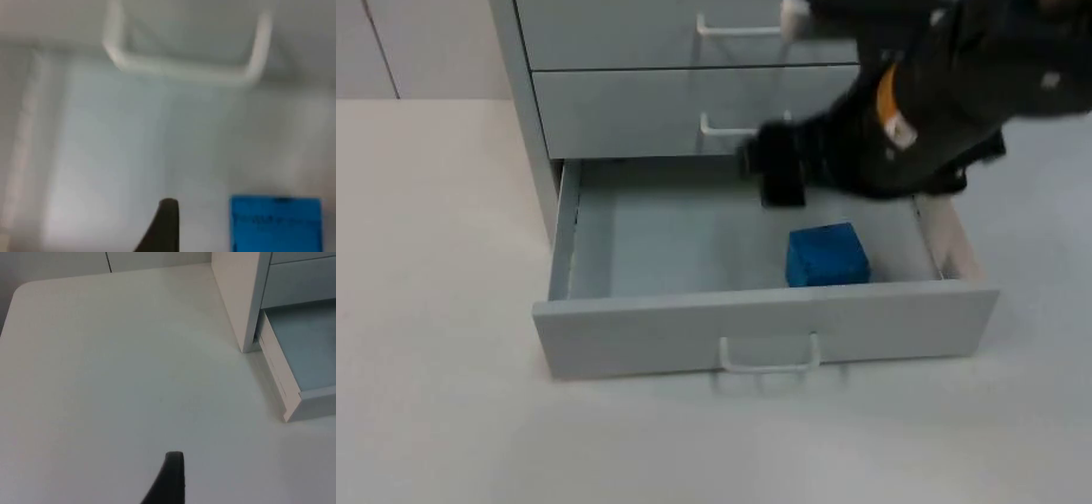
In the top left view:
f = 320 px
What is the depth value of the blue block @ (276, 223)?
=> 18.8 cm
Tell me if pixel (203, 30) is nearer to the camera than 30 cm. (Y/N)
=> Y
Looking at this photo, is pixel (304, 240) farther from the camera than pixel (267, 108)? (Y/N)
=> N
